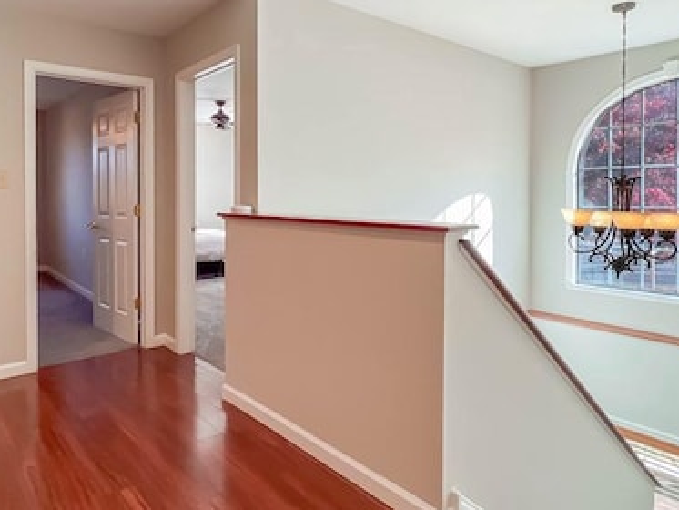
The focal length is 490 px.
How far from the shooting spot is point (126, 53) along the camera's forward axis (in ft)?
11.4

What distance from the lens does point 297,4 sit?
2.94 meters

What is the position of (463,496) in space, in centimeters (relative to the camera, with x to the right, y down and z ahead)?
(45, 88, 194)

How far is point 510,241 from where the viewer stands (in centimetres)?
519

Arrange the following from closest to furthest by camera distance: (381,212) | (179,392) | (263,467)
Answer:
(263,467) < (179,392) < (381,212)

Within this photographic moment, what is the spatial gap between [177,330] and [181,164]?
1265 millimetres

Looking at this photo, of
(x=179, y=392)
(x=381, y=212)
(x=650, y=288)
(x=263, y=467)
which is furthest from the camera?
(x=650, y=288)

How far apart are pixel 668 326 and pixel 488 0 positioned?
10.6 feet

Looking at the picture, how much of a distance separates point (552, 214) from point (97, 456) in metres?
4.66

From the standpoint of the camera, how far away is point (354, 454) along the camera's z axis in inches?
85.7

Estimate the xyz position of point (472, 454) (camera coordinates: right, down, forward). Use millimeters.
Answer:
(494, 748, 1978)

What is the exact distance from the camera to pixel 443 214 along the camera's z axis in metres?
4.31

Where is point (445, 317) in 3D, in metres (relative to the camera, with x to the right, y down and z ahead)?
(0.37, 0.21, 1.80)

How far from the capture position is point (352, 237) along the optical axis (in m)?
2.10

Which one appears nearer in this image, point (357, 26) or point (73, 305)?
point (357, 26)

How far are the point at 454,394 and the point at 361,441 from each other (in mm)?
513

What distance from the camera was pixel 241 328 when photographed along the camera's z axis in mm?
2788

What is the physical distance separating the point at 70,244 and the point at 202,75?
364 cm

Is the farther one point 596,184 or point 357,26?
point 596,184

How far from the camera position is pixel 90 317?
15.3ft

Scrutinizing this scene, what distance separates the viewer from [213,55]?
122 inches

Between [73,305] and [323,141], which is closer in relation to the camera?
[323,141]

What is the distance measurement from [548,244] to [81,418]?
15.0 ft
